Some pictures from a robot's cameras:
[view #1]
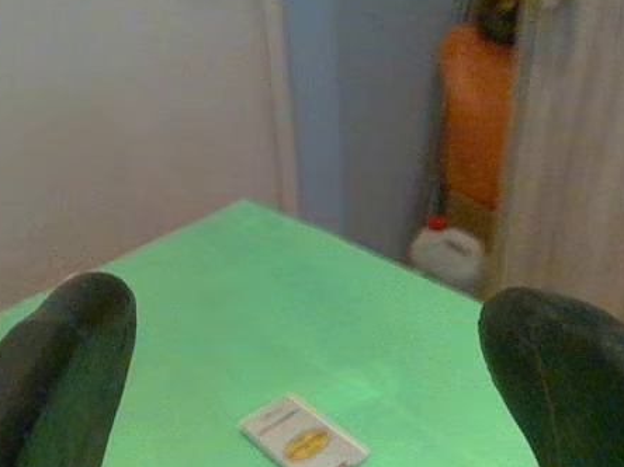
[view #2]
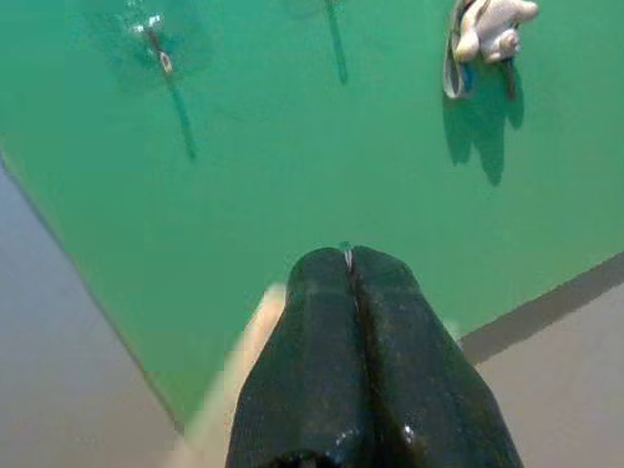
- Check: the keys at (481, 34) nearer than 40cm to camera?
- Yes.
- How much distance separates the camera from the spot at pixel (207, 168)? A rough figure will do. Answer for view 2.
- 30cm.
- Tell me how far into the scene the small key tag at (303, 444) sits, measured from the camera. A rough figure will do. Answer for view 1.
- 38cm.
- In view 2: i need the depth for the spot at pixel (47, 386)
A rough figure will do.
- 32cm.
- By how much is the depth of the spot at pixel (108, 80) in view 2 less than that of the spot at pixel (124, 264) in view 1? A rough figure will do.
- 34cm.
